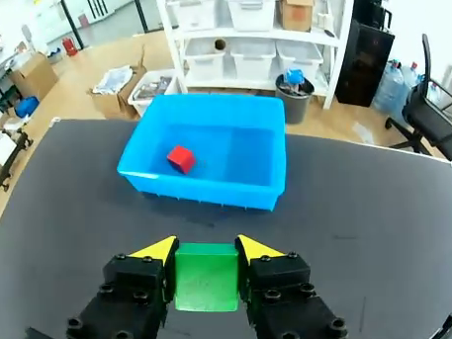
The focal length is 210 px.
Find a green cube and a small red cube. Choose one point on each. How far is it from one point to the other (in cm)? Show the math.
Green cube: pixel (206, 268), depth ≈ 10.0 cm
Small red cube: pixel (180, 157), depth ≈ 31.6 cm
Offset in the image plane ≈ 8.1 cm
Depth offset = 31.6 − 10.0 = 21.6 cm
Total distance = √(offset in the image plane² + depth offset²) = √(8.1² + 21.6²) = 23.1 cm
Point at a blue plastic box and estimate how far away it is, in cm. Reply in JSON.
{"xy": [232, 134], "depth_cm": 36.9}
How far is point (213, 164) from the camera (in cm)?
34.0
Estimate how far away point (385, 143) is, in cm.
114.8
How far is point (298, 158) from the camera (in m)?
0.328
